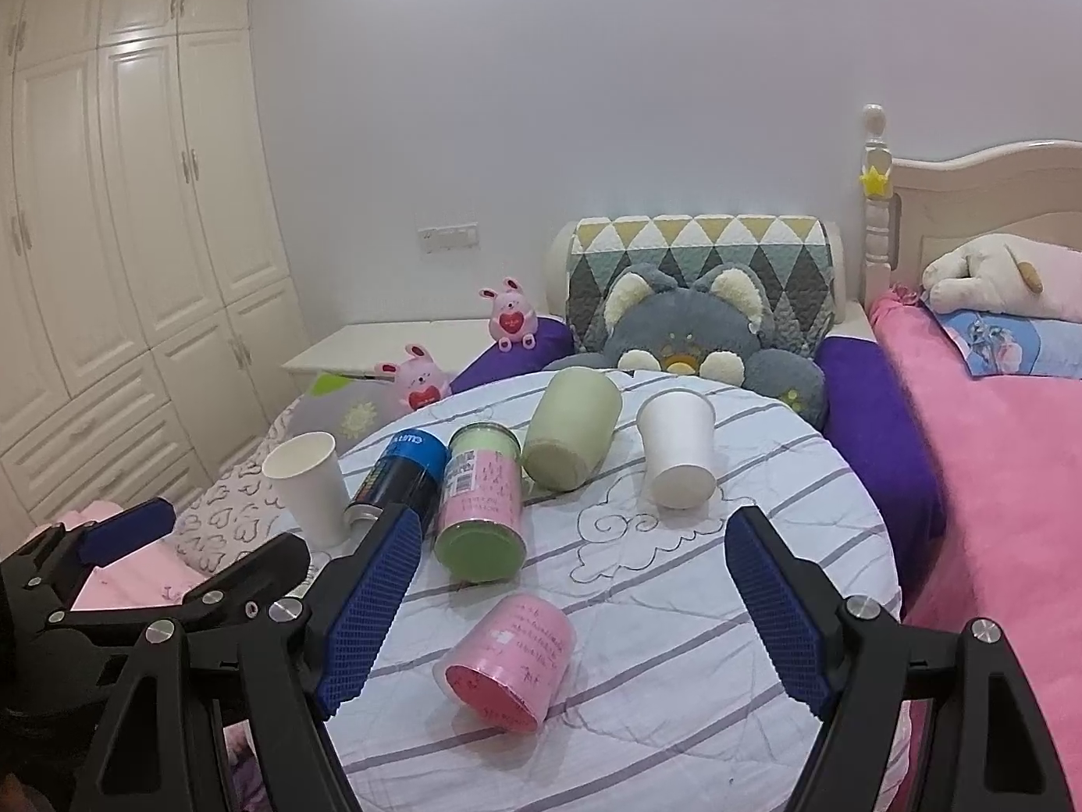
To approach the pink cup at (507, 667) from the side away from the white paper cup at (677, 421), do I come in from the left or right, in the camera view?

left

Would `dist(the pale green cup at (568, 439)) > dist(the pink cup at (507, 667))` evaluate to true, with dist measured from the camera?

yes

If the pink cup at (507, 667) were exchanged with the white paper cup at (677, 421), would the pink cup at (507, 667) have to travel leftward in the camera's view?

no

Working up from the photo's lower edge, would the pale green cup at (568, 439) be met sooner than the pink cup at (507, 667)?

no

